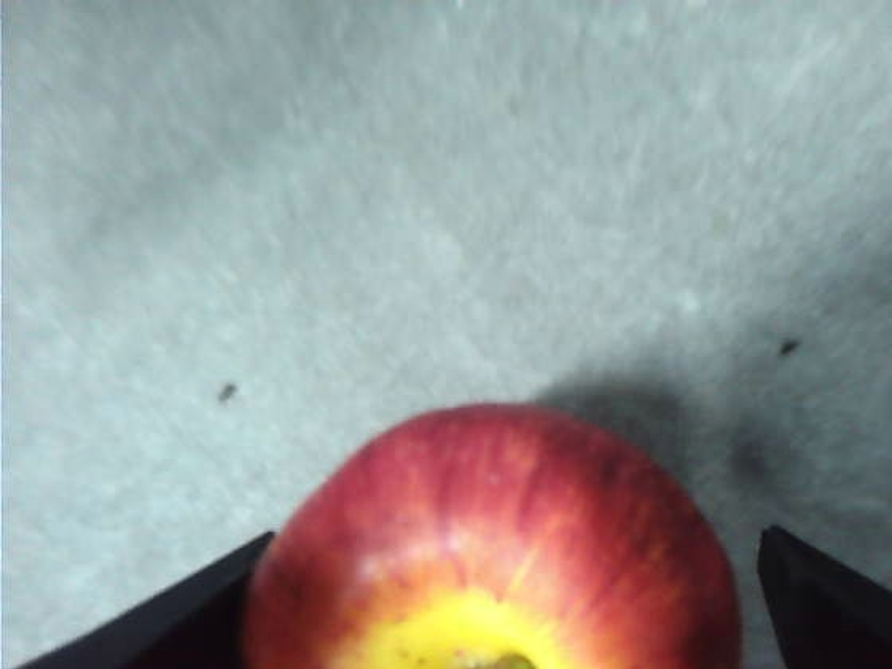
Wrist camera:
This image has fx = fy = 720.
Q1. Distance between end-effector fingertips and the apple at column 496, row 591?
A1. 1.7 in.

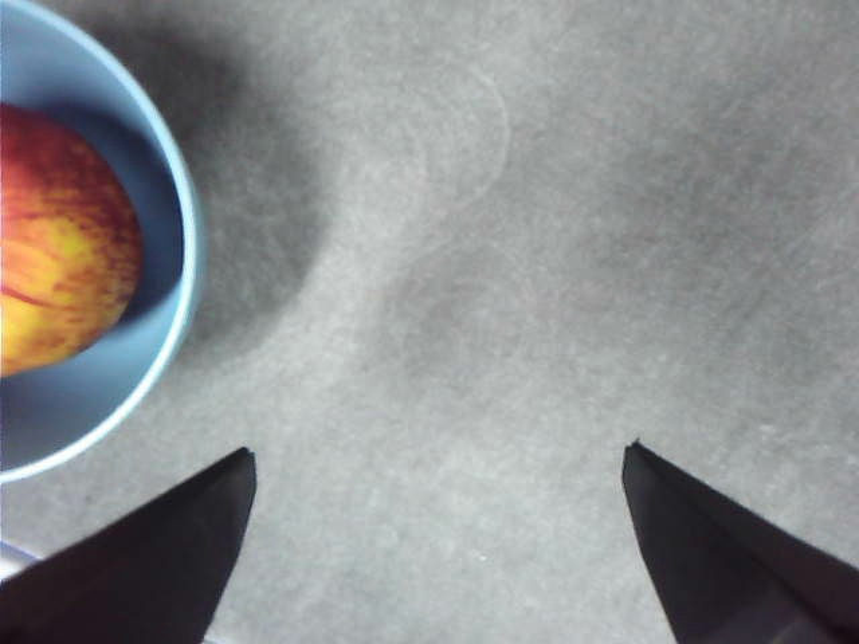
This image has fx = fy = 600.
Q2. Distance between end-effector fingertips and the bowl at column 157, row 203?
A2. 5.2 in.

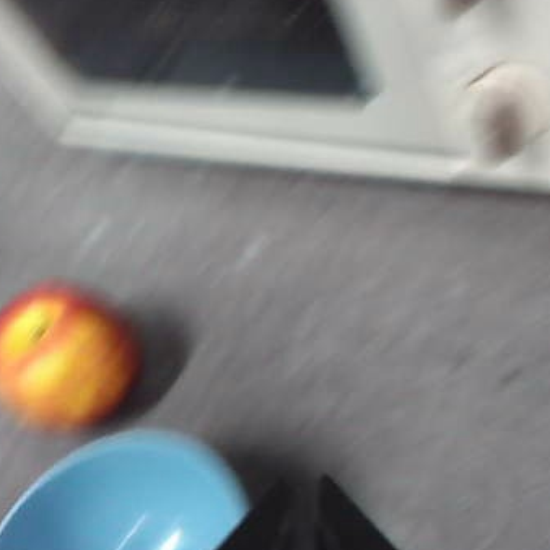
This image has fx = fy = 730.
Q3. Distance between end-effector fingertips and the apple at column 57, row 353?
A3. 9.9 in.

